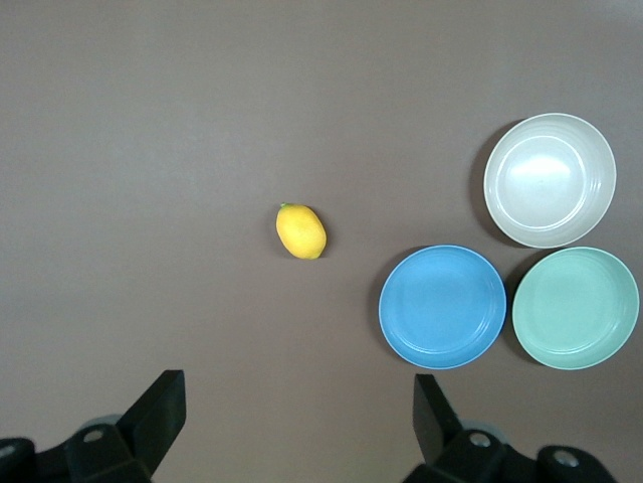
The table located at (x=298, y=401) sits twenty-five inches from the camera.
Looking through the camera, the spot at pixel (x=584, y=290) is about twenty-four inches away.
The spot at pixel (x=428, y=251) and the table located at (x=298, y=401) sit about thirteen inches from each other.
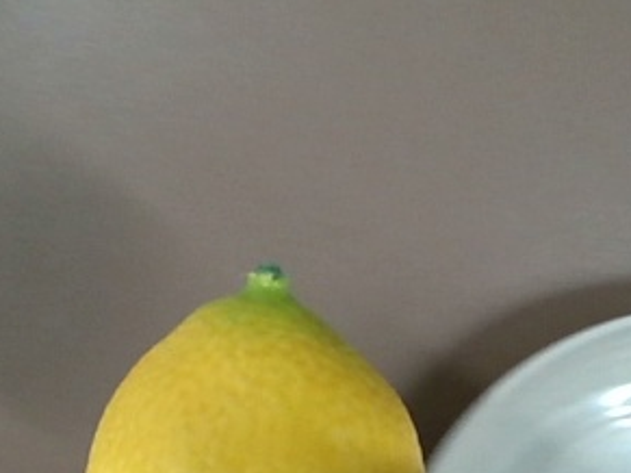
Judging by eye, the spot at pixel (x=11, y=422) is eleven inches from the camera.
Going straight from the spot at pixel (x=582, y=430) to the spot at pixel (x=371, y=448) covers seven inches.
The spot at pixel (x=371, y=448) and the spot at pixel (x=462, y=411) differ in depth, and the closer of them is the spot at pixel (x=371, y=448).
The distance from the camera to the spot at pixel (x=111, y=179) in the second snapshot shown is eleven inches.
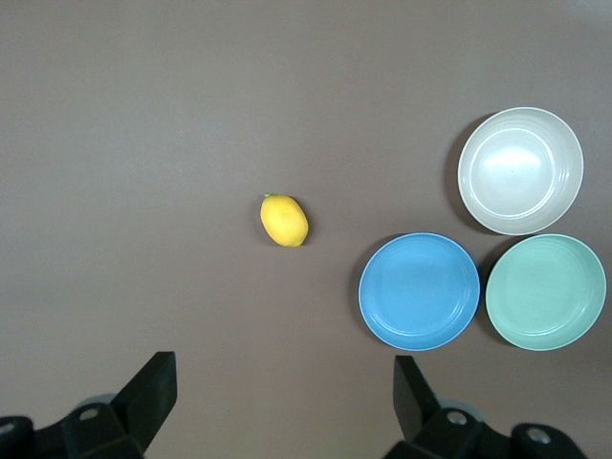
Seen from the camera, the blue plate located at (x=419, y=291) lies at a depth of twenty-four inches.
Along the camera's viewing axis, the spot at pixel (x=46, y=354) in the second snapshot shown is eleven inches out.
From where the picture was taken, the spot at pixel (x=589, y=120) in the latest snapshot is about twenty-three inches away.
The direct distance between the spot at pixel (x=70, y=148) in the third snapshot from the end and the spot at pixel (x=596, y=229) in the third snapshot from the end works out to thirty-two inches.
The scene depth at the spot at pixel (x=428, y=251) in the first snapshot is twenty-four inches.
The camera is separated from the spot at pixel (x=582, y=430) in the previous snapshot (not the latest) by eleven inches.
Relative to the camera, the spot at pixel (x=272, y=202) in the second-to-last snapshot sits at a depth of eleven inches.
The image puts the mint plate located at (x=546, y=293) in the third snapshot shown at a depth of twenty-five inches.
